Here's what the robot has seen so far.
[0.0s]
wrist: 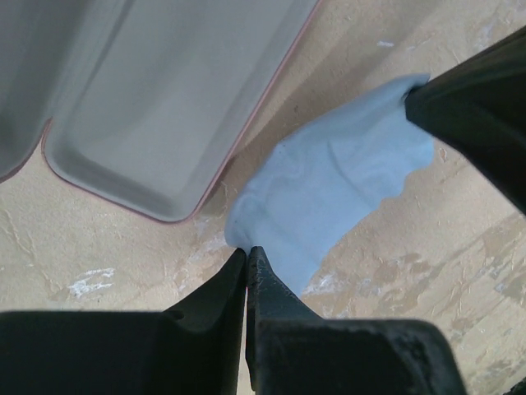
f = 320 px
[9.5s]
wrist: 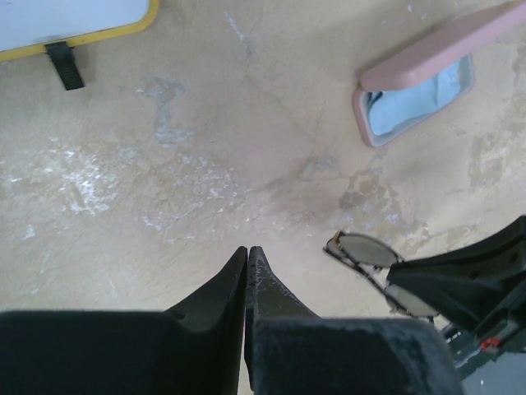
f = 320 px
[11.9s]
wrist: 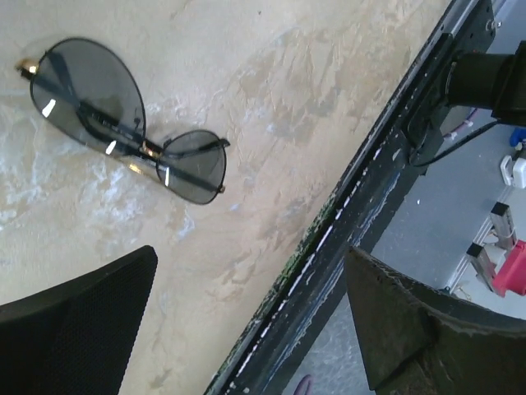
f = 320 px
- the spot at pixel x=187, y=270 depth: 27.9 centimeters
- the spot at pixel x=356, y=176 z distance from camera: 38.6 centimeters
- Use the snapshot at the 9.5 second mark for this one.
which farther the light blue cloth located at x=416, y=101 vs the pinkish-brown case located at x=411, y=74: the light blue cloth
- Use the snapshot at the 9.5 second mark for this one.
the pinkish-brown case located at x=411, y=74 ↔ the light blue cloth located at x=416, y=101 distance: 9.1 centimeters
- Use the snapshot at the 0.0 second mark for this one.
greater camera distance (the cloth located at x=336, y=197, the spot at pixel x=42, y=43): the cloth located at x=336, y=197
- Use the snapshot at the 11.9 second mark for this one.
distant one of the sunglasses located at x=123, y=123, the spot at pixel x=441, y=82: the spot at pixel x=441, y=82
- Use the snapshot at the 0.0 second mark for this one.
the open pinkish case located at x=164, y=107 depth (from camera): 14.3 centimeters
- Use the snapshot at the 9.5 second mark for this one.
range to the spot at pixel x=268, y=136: 31.0 centimeters
